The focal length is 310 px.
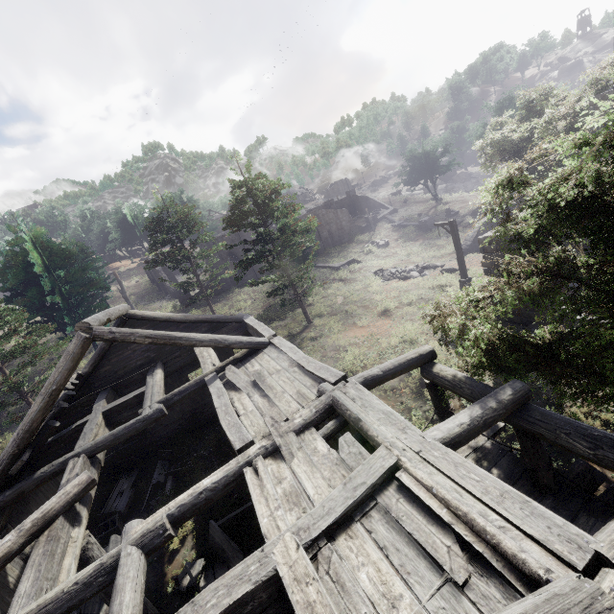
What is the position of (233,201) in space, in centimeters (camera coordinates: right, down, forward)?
(-470, -673, 1966)

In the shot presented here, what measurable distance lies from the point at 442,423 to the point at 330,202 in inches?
2077

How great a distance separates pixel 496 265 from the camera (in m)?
14.5

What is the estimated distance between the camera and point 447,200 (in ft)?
152

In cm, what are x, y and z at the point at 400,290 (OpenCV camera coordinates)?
(675, -121, 2216)

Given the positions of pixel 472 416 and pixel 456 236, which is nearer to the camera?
pixel 472 416

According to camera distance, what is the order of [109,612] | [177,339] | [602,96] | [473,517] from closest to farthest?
1. [473,517]
2. [109,612]
3. [177,339]
4. [602,96]

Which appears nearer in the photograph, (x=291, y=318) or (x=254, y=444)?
(x=254, y=444)

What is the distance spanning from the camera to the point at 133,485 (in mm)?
12742

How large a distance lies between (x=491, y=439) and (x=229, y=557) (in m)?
7.87

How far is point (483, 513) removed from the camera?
11.8 feet

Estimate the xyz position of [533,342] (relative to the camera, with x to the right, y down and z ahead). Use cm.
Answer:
(541, 86, 732)

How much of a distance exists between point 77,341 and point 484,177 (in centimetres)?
8746

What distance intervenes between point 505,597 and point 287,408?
469cm

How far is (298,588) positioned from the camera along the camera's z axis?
3664 mm

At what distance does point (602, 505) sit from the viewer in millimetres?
5672

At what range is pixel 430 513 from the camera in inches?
157

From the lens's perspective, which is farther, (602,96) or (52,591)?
(602,96)

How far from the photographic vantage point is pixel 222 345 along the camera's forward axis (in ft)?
32.9

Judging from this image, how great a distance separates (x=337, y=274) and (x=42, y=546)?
27.1m

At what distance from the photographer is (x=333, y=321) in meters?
20.2

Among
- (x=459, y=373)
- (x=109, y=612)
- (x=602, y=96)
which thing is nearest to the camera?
(x=109, y=612)

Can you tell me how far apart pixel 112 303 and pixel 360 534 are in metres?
50.9
